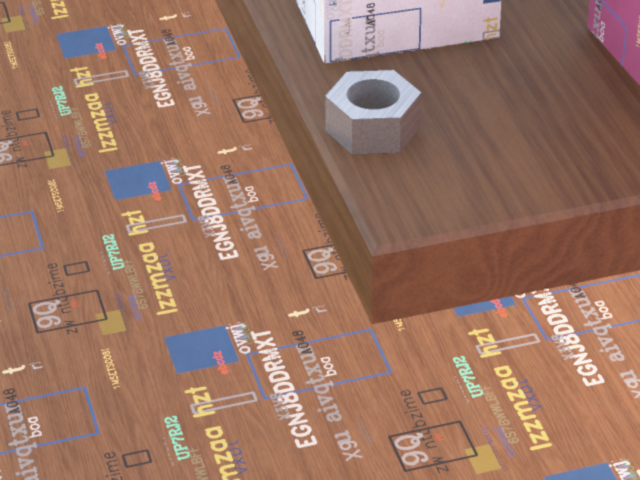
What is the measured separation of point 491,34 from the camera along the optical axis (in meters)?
0.660

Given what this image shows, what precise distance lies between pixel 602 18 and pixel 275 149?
151.5cm

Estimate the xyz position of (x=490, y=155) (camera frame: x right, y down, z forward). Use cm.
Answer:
(5.2, -2.6, 61.2)

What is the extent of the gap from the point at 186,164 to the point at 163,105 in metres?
0.116

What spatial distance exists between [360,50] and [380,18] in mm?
13

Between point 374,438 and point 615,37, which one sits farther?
point 374,438

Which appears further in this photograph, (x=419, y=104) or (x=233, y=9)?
(x=233, y=9)

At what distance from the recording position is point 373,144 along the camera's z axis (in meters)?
0.610

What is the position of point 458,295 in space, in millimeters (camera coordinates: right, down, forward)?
(42, 17, 596)

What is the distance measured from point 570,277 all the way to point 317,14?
0.123m

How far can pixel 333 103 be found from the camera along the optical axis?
610mm

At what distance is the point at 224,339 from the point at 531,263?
1.335 m

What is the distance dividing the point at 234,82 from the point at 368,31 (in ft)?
5.329

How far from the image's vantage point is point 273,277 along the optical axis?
78.44 inches

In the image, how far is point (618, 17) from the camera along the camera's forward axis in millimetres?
642

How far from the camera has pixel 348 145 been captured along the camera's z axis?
2.007 ft

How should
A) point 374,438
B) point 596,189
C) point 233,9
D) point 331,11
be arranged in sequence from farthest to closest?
point 374,438 → point 233,9 → point 331,11 → point 596,189

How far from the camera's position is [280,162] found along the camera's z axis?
214.4 cm

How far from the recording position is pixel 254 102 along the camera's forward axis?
87.88 inches

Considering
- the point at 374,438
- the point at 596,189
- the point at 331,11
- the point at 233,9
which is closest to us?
the point at 596,189

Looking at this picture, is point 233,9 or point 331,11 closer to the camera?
point 331,11

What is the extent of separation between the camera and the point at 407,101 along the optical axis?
0.611 meters

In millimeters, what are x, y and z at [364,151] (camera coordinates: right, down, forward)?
(14, -27, 611)
